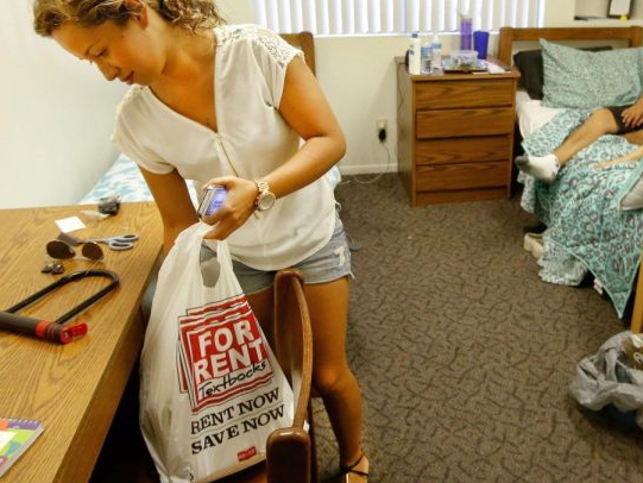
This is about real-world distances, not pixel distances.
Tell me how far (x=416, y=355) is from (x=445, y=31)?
90.7 inches

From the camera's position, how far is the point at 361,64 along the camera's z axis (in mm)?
3576

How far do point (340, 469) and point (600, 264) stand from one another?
53.4 inches

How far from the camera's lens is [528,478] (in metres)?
1.58

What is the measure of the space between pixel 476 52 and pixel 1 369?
2.95 metres

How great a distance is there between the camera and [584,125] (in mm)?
2831

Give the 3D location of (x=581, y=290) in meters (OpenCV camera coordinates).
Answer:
(1.11, 0.21, 2.38)

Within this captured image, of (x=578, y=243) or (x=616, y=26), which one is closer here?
(x=578, y=243)

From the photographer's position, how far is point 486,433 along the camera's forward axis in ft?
5.71

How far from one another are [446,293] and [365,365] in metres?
0.58

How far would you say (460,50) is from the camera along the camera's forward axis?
11.1 feet

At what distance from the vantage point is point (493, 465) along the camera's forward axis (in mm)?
1631

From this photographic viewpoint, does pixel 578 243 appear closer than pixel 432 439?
No

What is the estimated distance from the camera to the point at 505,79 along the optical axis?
3.02 metres

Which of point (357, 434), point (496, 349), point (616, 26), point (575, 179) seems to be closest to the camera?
point (357, 434)

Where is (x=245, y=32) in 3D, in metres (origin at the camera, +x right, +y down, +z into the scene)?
(-0.15, -0.41, 1.16)

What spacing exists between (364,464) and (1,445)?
98cm

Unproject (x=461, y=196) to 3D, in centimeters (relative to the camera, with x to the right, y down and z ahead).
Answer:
(83, -26, 334)

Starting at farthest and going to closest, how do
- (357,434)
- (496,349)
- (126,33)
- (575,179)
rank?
(575,179) → (496,349) → (357,434) → (126,33)

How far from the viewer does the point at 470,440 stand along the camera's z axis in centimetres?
172

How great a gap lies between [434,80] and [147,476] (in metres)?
2.45

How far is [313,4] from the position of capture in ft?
11.5

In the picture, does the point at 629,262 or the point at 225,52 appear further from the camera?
the point at 629,262
